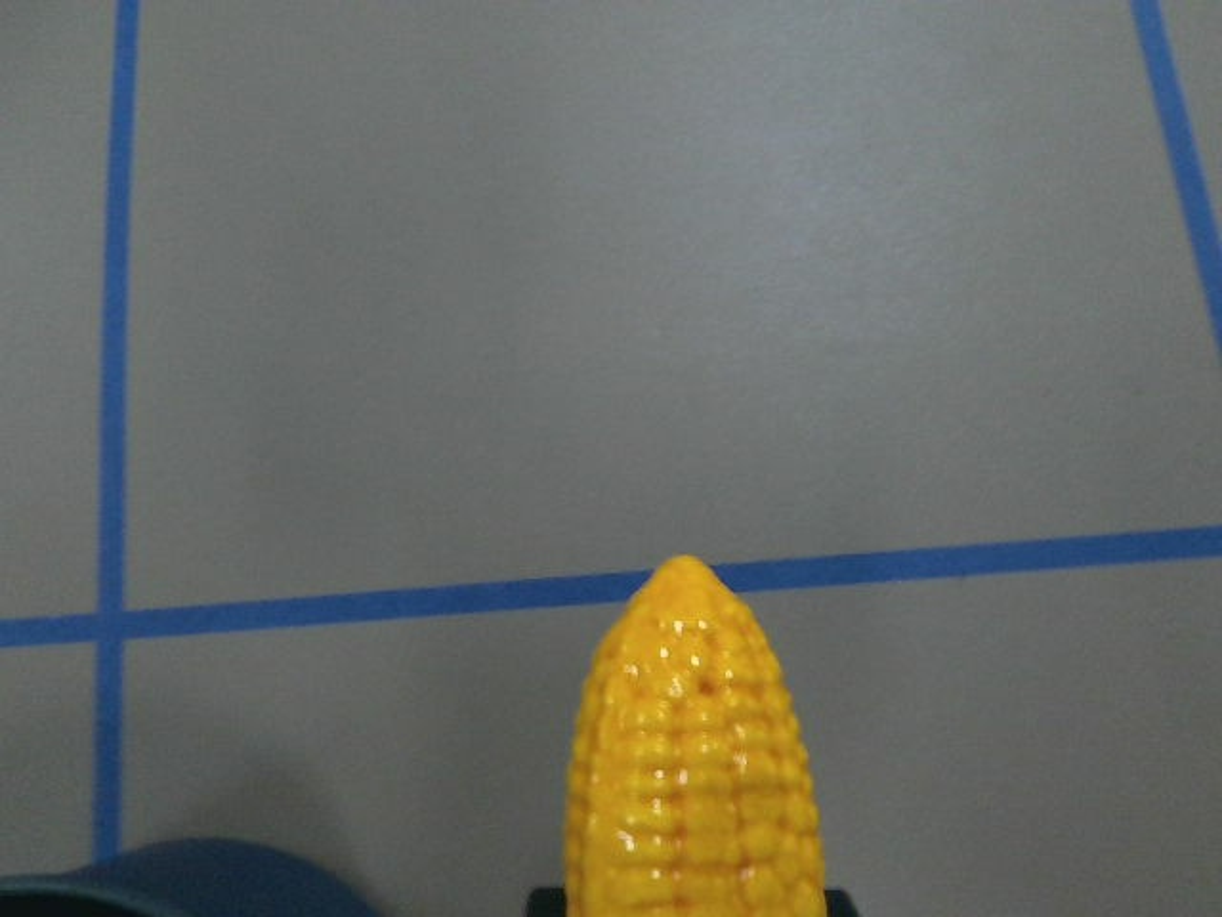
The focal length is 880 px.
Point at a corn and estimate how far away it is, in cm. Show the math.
Location: (694, 816)
Edge pixels: (575, 736), (799, 736)
Span in pixels = 799 - 575 = 224 px
Physical span ≈ 3.6 cm
Distance = focal length * physical span / span in pixels = 880 * 3.6 / 224 = 14.1 cm
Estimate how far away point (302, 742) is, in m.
0.294
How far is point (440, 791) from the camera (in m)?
0.287
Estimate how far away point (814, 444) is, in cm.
29.9
